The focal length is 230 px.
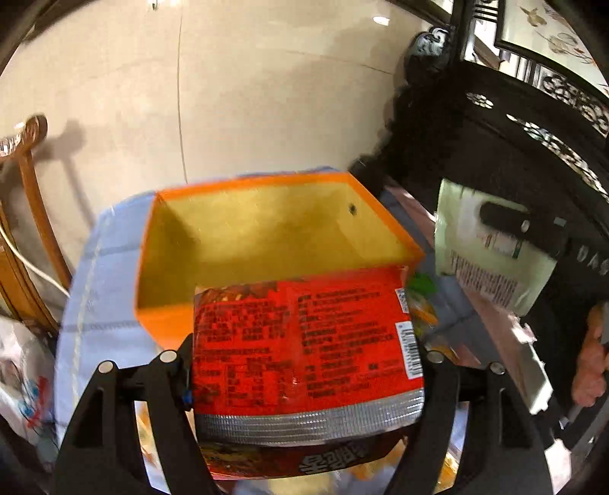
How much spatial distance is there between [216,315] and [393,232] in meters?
0.283

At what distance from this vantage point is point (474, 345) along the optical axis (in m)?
0.287

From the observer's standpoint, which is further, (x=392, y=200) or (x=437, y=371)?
(x=392, y=200)

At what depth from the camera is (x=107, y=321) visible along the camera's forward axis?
23.9 cm

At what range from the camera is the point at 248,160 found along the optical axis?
47.0cm

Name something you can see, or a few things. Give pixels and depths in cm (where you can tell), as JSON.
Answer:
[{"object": "open orange box", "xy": [160, 323], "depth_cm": 17.4}, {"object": "pale green packet", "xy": [491, 262]}, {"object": "red noodle packet", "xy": [304, 342], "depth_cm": 7.2}]

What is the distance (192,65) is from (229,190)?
262 mm

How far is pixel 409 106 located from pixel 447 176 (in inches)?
7.30

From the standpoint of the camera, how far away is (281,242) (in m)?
0.402

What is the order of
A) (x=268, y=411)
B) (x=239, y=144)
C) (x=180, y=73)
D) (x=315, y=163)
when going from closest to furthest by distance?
(x=268, y=411)
(x=180, y=73)
(x=239, y=144)
(x=315, y=163)

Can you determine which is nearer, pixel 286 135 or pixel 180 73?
pixel 180 73

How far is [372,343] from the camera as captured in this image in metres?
0.068

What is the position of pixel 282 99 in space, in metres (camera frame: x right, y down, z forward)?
(-0.039, -0.303, 0.395)

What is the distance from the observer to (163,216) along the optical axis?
0.295 m

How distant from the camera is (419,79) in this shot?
13.41 inches

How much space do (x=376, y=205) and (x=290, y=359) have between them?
1.011 feet

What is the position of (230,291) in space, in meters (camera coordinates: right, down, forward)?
(-0.028, 0.015, 0.086)
